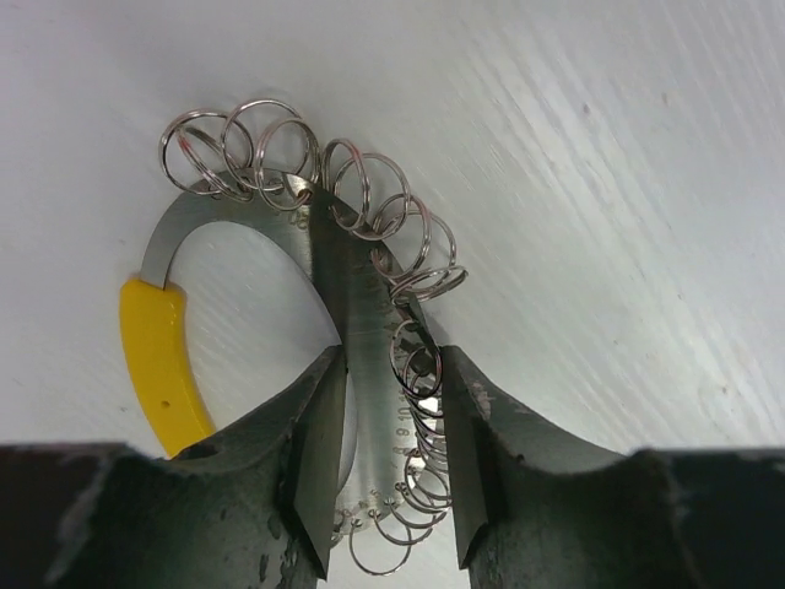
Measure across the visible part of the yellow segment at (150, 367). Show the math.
Physical size ~ 1.8 cm
Edges: (129, 372), (186, 360)
Size in the image = sqrt((186 - 129)**2 + (372 - 360)**2) = 58 px
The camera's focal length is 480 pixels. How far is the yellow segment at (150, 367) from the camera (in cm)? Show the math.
Depth = focal length * physical size / size in the image = 480 * 1.8 / 58 = 14.9 cm
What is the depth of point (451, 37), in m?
0.114
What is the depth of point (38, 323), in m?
0.140
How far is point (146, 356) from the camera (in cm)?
14.4
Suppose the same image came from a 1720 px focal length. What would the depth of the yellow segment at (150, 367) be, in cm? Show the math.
Depth = focal length * physical size / size in the image = 1720 * 1.8 / 58 = 53.4 cm
